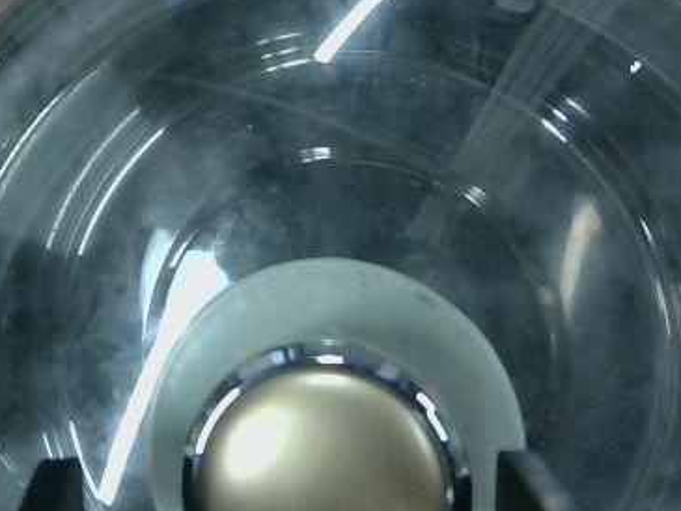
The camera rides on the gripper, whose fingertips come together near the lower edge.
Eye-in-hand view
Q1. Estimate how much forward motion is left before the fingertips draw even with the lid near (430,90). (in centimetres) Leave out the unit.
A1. 10.0

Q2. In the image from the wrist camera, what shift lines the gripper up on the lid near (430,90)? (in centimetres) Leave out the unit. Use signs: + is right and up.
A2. [+4.9, +7.3]

